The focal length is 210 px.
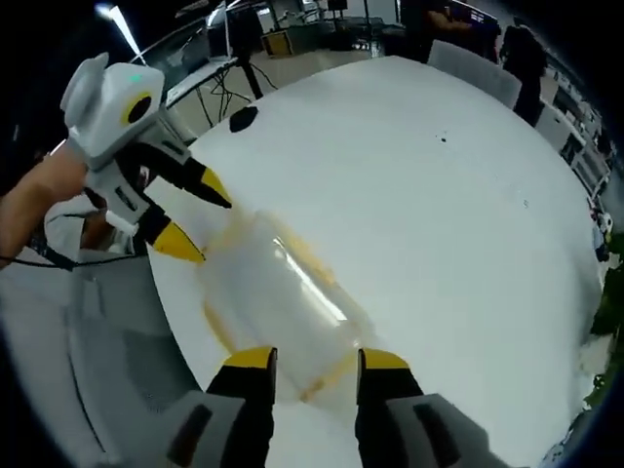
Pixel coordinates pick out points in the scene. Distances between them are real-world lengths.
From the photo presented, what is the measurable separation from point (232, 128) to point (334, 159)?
28.8 cm

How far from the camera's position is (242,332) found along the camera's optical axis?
0.764ft

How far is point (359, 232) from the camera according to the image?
0.848 feet

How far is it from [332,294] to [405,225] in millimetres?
130

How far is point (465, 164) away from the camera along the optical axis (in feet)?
0.895

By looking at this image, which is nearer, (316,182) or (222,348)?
(222,348)

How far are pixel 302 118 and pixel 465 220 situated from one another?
1.233ft

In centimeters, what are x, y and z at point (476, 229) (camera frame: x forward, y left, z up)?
(22.7, -23.7, 2.6)

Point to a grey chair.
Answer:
(88, 322)

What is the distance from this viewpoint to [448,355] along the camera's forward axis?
0.177 meters

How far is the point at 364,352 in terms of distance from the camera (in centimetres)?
9.8

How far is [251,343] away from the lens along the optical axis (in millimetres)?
226

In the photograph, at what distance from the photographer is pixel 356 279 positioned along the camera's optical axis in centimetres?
23.6

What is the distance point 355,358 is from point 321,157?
0.995ft

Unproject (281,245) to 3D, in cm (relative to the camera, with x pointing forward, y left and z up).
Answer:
(27.1, 4.1, 0.3)

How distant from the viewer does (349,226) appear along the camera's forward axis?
0.866ft

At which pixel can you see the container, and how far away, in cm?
[283, 288], 24.7 cm

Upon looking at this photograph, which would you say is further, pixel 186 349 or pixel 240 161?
pixel 240 161

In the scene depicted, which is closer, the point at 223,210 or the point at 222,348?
the point at 222,348
